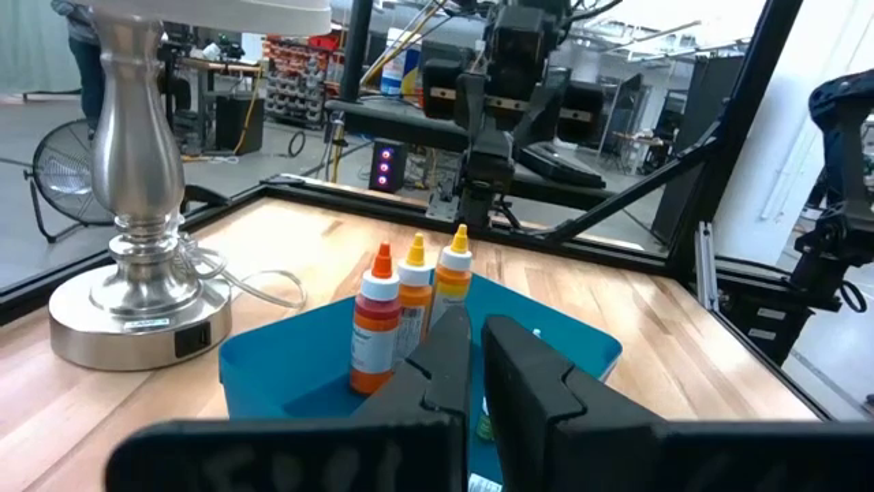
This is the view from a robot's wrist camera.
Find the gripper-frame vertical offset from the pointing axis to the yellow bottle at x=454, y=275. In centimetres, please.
10 centimetres down
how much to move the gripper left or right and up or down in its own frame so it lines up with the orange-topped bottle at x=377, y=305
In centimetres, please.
6 centimetres left / 10 centimetres down
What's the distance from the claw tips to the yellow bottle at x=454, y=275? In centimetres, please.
28 centimetres
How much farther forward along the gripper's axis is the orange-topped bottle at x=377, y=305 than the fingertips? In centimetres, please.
20 centimetres
